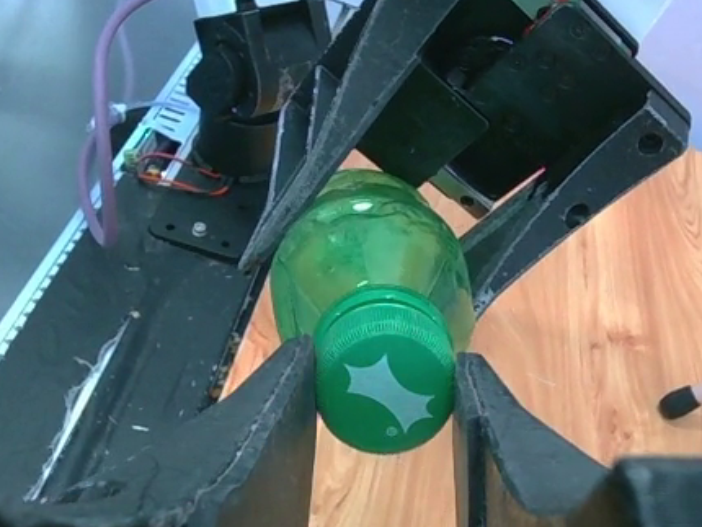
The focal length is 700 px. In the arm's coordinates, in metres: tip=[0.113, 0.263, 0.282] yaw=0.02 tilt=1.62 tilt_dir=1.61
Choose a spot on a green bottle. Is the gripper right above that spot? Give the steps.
Green bottle: pixel (404, 327)
Going straight down, the gripper lands at: (386, 362)
Offset right in the image ≈ 0.000 m
Offset up in the image ≈ -0.002 m
Image right, in the arm's axes = (cos(yaw), sin(yaw)) = (cos(0.02), sin(0.02)) = (1.000, 0.020)
Image up, in the arm's axes = (-sin(yaw), cos(yaw)) = (-0.020, 1.000)
Move = offset right * image right + offset up * image up = 0.000 * (1.000, 0.020) + (-0.002) * (-0.020, 1.000) = (0.000, -0.002) m
Goal = tip + move = (0.113, 0.263) + (0.000, -0.002) = (0.113, 0.261) m
Length of the move = sqrt(0.000^2 + (-0.002)^2) = 0.002 m
Lined up (within 0.02 m)? 0.002 < 0.02, so yes
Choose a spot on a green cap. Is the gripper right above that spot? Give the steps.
Green cap: pixel (384, 364)
Going straight down, the gripper lands at: (386, 362)
Offset right in the image ≈ -0.002 m
Offset up in the image ≈ -0.008 m
Image right, in the arm's axes = (cos(yaw), sin(yaw)) = (cos(0.02), sin(0.02)) = (1.000, 0.020)
Image up, in the arm's axes = (-sin(yaw), cos(yaw)) = (-0.020, 1.000)
Move = offset right * image right + offset up * image up = -0.002 * (1.000, 0.020) + (-0.008) * (-0.020, 1.000) = (-0.002, -0.008) m
Goal = tip + move = (0.113, 0.263) + (-0.002, -0.008) = (0.111, 0.255) m
Length of the move = sqrt((-0.002)^2 + (-0.008)^2) = 0.008 m
Lined up (within 0.02 m)? 0.008 < 0.02, so yes
